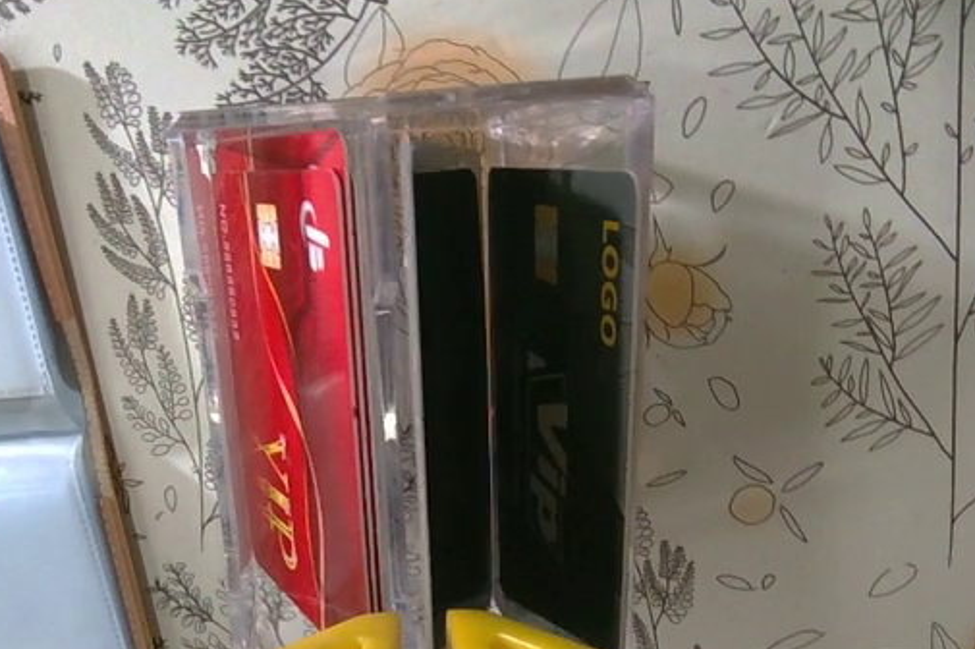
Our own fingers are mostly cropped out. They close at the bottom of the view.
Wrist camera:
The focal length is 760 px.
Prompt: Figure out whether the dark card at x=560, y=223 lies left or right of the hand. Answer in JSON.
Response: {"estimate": "right"}

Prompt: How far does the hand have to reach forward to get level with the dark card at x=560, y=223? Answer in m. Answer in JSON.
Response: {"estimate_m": 0.03}

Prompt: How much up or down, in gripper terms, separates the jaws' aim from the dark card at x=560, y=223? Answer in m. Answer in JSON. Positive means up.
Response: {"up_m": 0.05}

